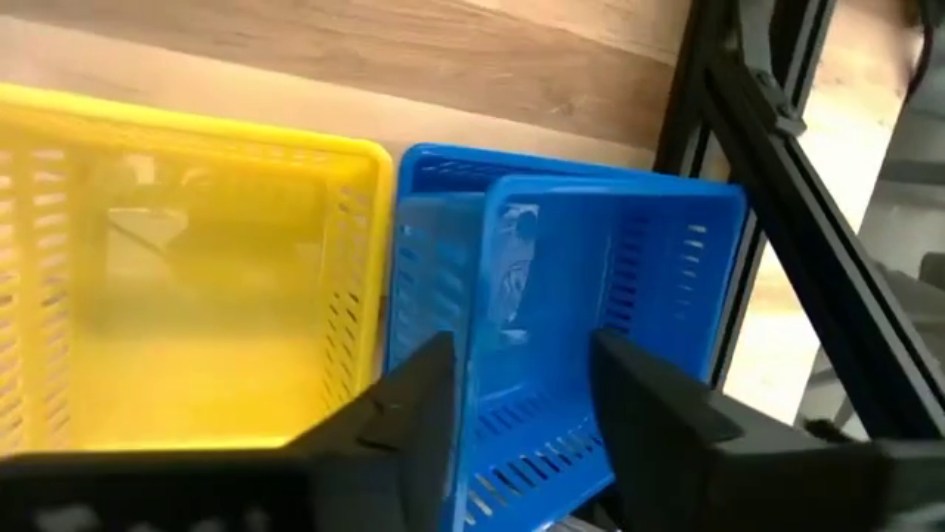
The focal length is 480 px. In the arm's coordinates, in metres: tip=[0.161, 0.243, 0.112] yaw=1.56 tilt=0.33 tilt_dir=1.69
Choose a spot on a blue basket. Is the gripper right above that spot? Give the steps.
Blue basket: pixel (591, 355)
Where the gripper would land: (418, 224)
Gap right in the picture ≈ 0.010 m
Gap up in the picture ≈ 0.001 m
Picture right, in the arm's axes = (cos(yaw), sin(yaw)) = (cos(1.56), sin(1.56)) = (0.011, 1.000)
Picture up, in the arm's axes = (-sin(yaw), cos(yaw)) = (-1.000, 0.011)
Move = gap right * picture right + gap up * picture up = 0.010 * (0.011, 1.000) + 0.001 * (-1.000, 0.011) = (-0.001, 0.010) m
New position = tip + move = (0.161, 0.243) + (-0.001, 0.010) = (0.160, 0.253) m
Length of the move = sqrt((-0.001)^2 + 0.010^2) = 0.010 m
Lined up (within 0.02 m)? 0.010 < 0.02, so yes
